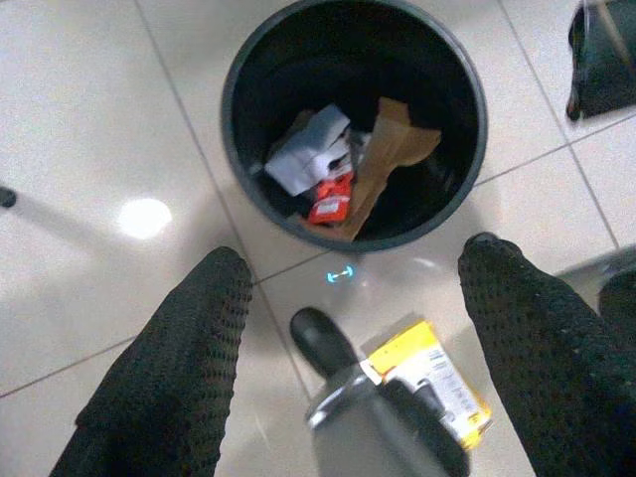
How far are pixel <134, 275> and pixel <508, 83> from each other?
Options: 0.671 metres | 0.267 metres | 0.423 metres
0.671 metres
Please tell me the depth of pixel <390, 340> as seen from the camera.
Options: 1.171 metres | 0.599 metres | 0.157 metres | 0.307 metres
0.599 metres
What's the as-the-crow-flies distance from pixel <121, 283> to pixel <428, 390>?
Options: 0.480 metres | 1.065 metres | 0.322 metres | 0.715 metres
0.480 metres
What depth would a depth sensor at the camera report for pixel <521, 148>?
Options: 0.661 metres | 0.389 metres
0.661 metres
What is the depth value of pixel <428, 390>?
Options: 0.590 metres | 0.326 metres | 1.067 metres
0.590 metres
